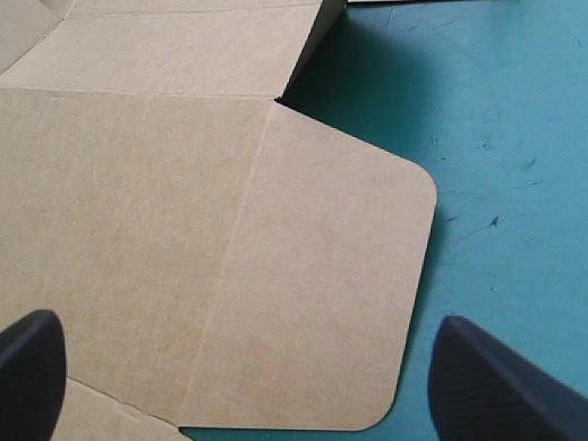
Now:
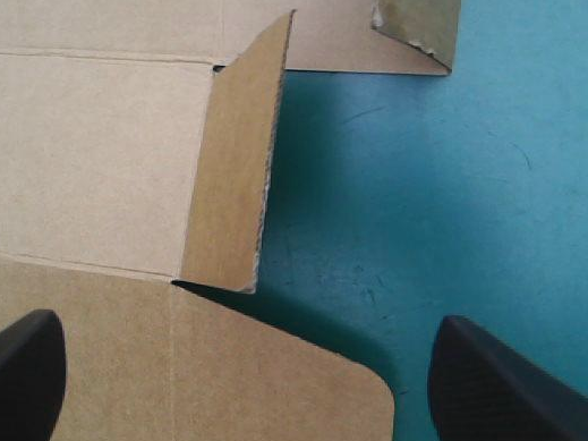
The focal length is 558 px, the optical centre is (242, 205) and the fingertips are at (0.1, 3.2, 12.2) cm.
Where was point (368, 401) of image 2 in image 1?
[411, 191]
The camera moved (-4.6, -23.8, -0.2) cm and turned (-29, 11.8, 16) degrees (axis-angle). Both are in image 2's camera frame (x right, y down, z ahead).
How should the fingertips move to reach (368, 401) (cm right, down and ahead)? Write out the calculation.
Same point in image 1: (411, 191)
Lens distortion: small
Corrected for the turn = (411, 191) rotated by (29, -11.8, -16) degrees = (254, -152)
Disparity in y = -152 − 401 = -553 px
Pixels from centre = -152 − 205 = -357 px
Depth = (focal length × move down − pixels from centre × move ahead) / disparity = (558 × (-23.8) − (-357) × (-0.2)) / (-553) = (-13280.4 − 71.4) / (-553) = -13351.8 / (-553) = 24.1 cm
Right of the camera = (x − centre x) × depth / focal length = (368 − 242) × 24.1 / 558 = 5.4 cm
Down from the camera = (y − centre y) × depth / focal length = (401 − 205) × 24.1 / 558 = 8.5 cm
Offset = (right, down, depth) − fingertips = (5.4, 8.5, 24.1) − (0.1, 3.2, 12.2) = (5.3, 5.3, 11.9) cm
If I closed now, would that point be between the fingertips? no
